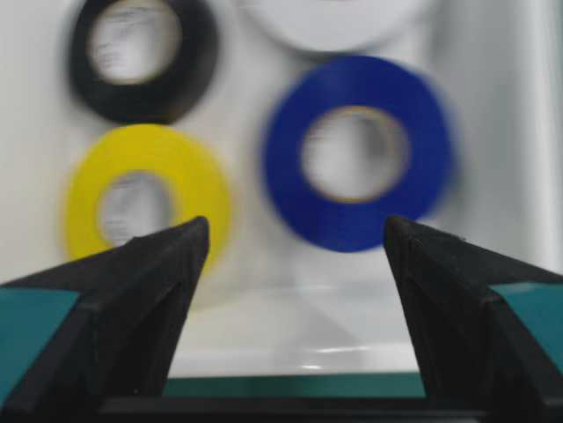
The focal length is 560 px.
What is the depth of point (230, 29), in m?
0.243
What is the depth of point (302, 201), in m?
0.214
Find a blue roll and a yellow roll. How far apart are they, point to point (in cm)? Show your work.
Blue roll: at (355, 150), depth ~ 22.5 cm
Yellow roll: at (144, 197), depth ~ 25.3 cm
Gap in the image plane ~ 9.3 cm
Depth gap = 25.3 - 22.5 = 2.8 cm
Total distance = sqrt(gap in the image plane**2 + depth gap**2) = sqrt(9.3**2 + 2.8**2) = 9.7 cm
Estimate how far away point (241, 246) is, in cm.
24.0
